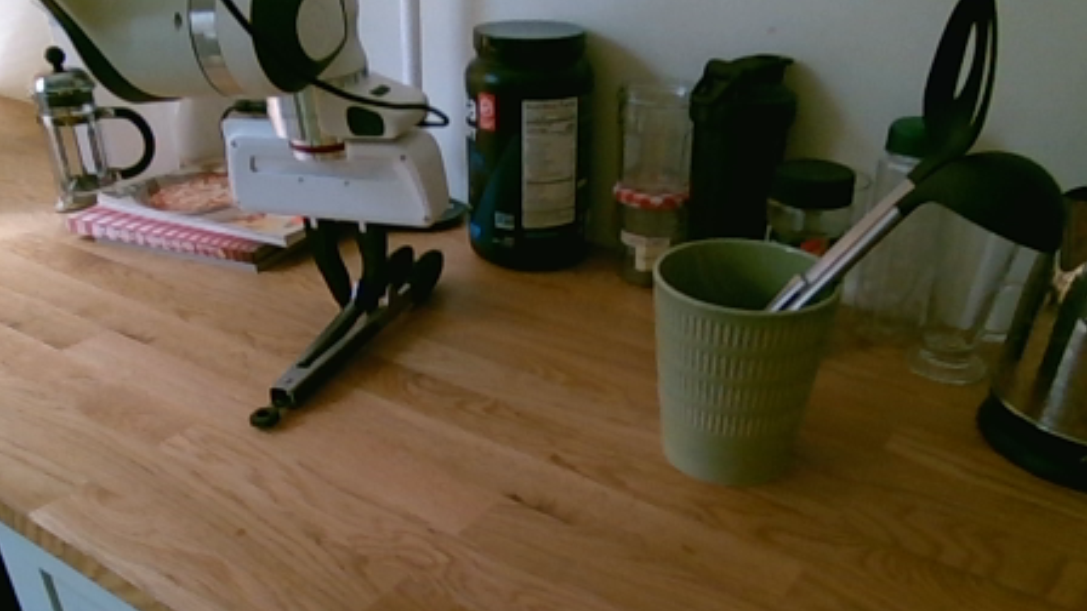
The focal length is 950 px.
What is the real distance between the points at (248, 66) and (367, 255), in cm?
22.5
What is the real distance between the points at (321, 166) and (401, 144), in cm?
8.8
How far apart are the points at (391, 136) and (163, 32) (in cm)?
17.8
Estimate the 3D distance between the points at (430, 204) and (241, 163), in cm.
18.1
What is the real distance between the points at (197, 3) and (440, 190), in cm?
23.5
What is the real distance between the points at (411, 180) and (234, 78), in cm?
16.4
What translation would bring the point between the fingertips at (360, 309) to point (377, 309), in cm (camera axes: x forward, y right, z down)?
-1.8, 1.9, 0.2
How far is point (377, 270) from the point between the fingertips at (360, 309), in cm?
5.6
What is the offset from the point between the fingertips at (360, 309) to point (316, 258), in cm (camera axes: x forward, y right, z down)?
-2.9, -3.4, -4.3
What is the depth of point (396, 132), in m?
0.74
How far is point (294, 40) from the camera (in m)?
0.64
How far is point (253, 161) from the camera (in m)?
0.82
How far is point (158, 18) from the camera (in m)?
0.64
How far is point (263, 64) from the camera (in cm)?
63.9
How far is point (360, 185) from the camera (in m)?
0.80
